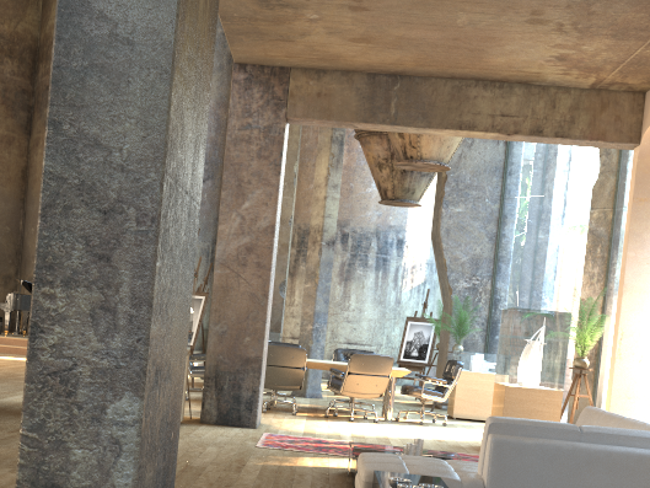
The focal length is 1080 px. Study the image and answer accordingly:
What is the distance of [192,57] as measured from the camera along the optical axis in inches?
171

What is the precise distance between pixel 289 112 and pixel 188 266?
23.3 ft

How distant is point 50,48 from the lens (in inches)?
1033

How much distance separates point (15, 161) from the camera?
87.2 feet

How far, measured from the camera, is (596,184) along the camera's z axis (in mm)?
16104

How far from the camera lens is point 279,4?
9521 mm

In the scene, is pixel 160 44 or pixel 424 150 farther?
pixel 424 150

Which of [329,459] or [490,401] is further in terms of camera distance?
[490,401]

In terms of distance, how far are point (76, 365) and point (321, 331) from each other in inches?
547

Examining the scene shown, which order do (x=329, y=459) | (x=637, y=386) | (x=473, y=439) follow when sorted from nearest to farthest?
(x=329, y=459) < (x=637, y=386) < (x=473, y=439)

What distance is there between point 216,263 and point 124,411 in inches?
306

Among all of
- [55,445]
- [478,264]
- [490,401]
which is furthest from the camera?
[478,264]

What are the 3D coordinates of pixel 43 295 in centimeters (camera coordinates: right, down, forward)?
(-102, 18, 384)

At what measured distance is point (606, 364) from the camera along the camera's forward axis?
22.5m

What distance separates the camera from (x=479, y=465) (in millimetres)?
6306

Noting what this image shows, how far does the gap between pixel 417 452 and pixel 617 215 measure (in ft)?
52.7

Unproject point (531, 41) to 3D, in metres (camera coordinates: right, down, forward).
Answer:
(1.81, -1.77, 10.10)

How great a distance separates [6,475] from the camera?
6.69 m

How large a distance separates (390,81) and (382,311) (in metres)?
13.8

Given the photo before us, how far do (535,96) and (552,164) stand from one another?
1815cm

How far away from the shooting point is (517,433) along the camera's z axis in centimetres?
623

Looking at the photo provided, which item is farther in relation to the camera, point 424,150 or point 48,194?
point 424,150

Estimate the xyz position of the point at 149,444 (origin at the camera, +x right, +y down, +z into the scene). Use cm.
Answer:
(-67, 76, 402)
